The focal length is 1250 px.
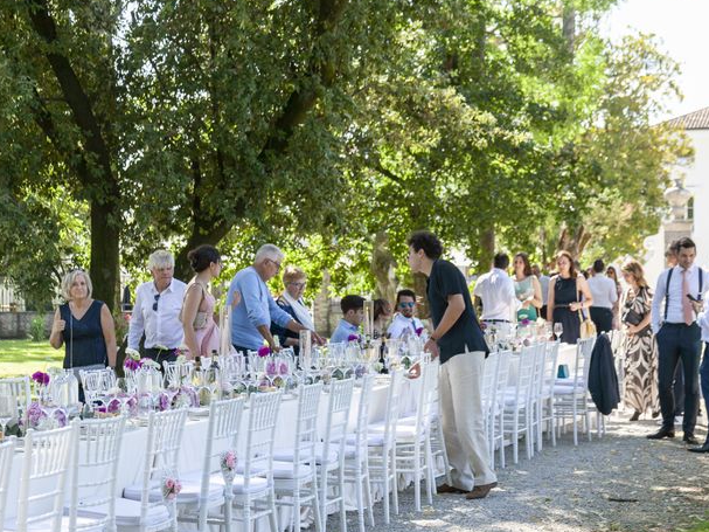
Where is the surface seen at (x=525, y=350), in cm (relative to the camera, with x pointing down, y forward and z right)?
(79, 1178, 160)

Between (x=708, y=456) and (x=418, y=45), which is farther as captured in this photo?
(x=418, y=45)

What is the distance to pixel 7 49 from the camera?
14267 mm

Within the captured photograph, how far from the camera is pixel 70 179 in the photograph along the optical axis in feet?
51.4

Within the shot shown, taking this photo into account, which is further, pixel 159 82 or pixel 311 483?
pixel 159 82

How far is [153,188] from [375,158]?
17.9ft

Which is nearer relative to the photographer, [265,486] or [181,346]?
[265,486]

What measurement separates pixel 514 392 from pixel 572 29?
21573 mm

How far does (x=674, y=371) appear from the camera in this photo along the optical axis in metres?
12.7

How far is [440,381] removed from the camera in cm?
943

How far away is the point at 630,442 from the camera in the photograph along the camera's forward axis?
42.0 ft

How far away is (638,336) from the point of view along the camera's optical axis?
14.3 m

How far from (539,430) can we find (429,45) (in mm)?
12513

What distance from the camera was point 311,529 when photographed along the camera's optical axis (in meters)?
8.48

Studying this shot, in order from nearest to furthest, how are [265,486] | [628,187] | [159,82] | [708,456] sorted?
[265,486] < [708,456] < [159,82] < [628,187]

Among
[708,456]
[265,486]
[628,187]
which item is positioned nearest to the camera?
[265,486]

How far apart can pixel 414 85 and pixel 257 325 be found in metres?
8.41

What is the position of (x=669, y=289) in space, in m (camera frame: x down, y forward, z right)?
(0.23, 12.28, 3.09)

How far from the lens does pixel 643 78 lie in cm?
3555

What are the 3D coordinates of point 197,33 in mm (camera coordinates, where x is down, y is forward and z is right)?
(-2704, 14564, -1821)

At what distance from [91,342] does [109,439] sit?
12.6 feet

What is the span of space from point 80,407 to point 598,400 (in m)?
7.56

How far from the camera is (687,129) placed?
67621 mm
